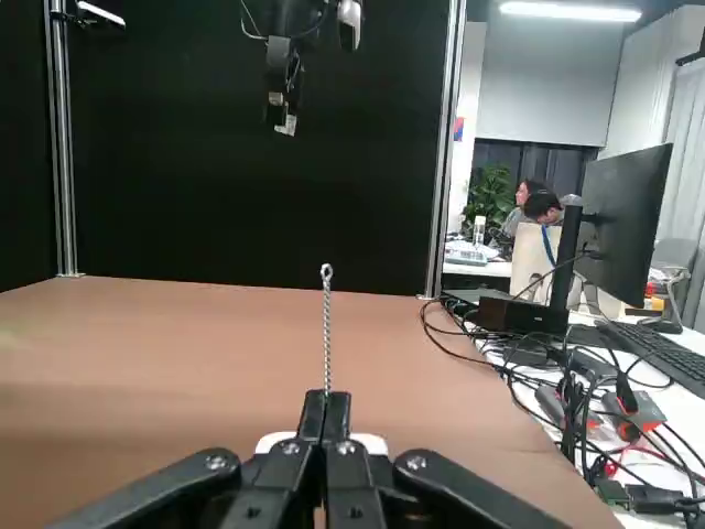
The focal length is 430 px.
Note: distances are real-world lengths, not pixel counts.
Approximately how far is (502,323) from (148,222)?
1097mm

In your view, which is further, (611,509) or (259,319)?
(259,319)

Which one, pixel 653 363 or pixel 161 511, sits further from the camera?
pixel 653 363

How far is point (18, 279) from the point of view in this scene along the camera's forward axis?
3.865ft

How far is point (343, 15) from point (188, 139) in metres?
0.912

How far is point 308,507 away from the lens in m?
0.112

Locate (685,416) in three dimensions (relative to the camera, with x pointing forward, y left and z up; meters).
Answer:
(0.683, -0.535, -0.241)

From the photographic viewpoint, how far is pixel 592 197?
112.1 centimetres

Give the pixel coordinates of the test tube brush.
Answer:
(328, 331)

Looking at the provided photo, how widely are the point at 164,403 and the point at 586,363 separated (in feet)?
2.528

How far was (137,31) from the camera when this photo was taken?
4.135 ft

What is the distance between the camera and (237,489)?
0.298ft

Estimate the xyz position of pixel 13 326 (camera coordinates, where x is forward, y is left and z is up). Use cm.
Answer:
(87.9, 70.7, -12.5)

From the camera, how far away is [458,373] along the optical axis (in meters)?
0.802

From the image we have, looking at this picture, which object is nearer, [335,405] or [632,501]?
[335,405]

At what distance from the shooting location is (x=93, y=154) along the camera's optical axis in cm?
131.2

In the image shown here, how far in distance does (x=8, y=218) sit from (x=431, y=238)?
1188 mm

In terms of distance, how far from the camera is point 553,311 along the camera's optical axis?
0.985 metres
